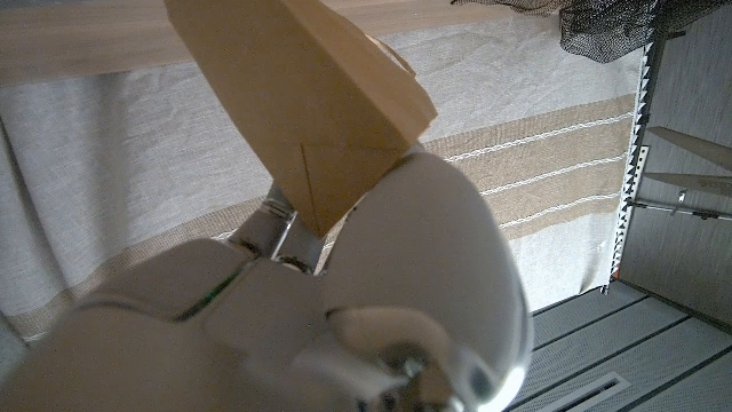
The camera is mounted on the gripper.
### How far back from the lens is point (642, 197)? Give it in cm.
162.5

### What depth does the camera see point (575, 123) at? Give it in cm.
70.7

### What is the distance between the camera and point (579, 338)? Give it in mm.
1558

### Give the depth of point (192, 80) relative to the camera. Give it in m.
0.472

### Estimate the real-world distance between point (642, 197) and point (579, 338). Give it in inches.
36.4

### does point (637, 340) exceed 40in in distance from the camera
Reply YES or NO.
YES

